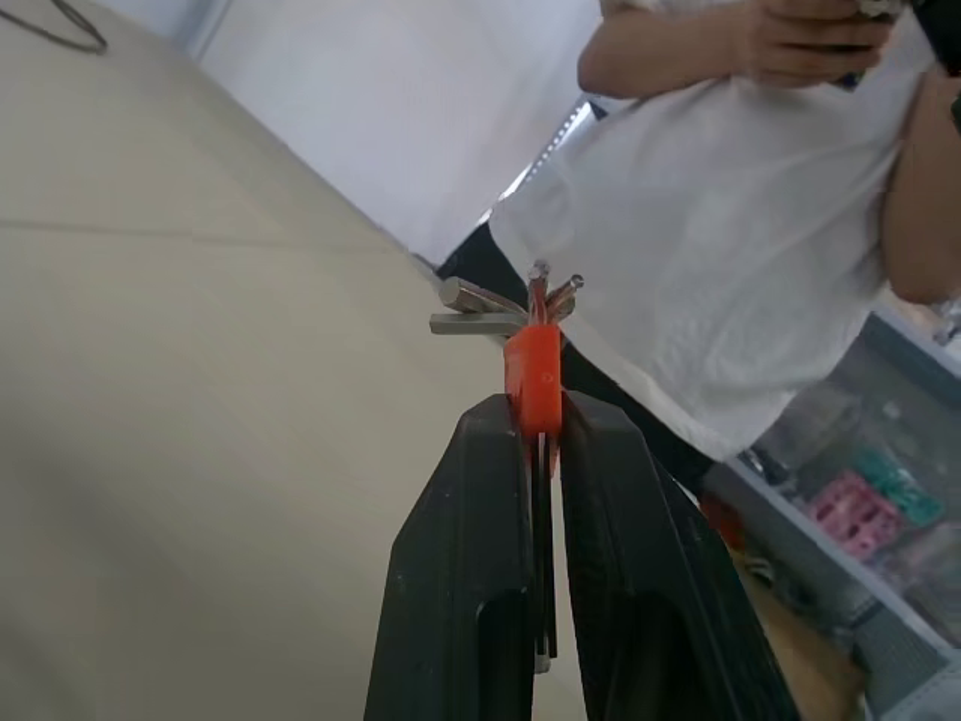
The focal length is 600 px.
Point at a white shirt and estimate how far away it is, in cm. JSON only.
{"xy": [715, 211], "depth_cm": 56.1}
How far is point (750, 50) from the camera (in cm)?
48.5
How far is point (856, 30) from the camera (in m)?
0.423
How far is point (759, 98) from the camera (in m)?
0.545
